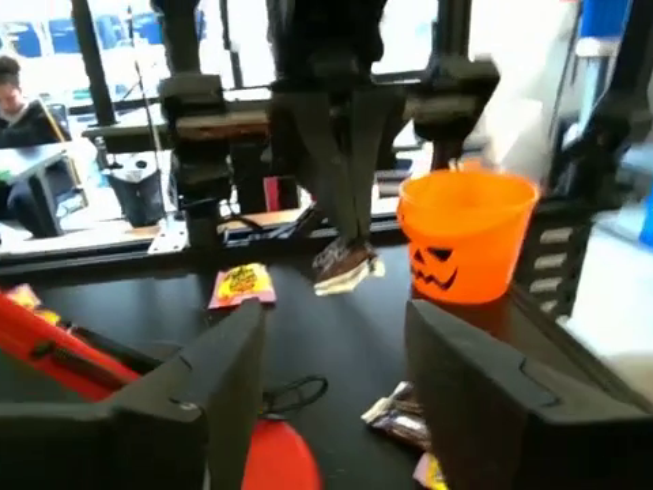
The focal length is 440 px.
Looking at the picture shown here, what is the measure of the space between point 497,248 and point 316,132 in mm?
306

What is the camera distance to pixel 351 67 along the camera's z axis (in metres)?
0.246

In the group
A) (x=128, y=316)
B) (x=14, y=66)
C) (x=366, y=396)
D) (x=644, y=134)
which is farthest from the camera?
(x=14, y=66)

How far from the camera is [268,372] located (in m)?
0.412

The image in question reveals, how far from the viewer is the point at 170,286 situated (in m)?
0.570

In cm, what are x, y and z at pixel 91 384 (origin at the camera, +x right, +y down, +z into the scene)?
(-12.7, 7.6, 22.6)

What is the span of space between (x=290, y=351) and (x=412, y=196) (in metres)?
0.237

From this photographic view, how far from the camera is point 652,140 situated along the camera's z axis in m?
2.758

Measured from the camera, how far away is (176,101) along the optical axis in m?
0.224

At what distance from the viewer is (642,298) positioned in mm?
2000

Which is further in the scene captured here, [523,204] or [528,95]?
[528,95]

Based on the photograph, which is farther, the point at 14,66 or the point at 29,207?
the point at 14,66

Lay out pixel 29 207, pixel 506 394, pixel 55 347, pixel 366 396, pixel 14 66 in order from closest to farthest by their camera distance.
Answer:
pixel 506 394 → pixel 55 347 → pixel 366 396 → pixel 29 207 → pixel 14 66

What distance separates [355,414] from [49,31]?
10.525 feet

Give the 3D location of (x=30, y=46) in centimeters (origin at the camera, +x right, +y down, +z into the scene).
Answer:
(-185.9, -124.6, 260.3)

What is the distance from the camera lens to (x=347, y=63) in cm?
24.5

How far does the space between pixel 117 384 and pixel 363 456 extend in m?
0.187

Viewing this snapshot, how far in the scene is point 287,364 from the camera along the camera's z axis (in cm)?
42.1

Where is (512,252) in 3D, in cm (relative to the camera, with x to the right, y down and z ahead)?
(19.6, 0.8, 48.7)

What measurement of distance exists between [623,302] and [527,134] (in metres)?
1.569

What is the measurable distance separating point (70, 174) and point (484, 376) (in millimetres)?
2589

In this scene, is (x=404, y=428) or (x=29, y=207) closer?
(x=404, y=428)

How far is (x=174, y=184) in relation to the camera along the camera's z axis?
24.31 inches
